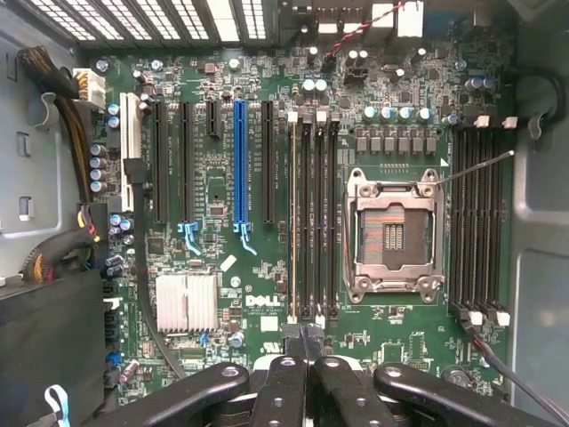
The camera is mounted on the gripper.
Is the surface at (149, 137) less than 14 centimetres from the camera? No.
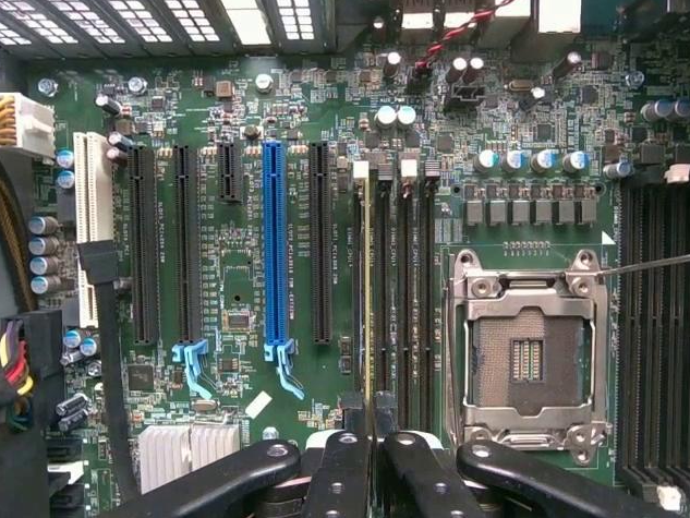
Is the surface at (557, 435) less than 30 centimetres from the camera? Yes.
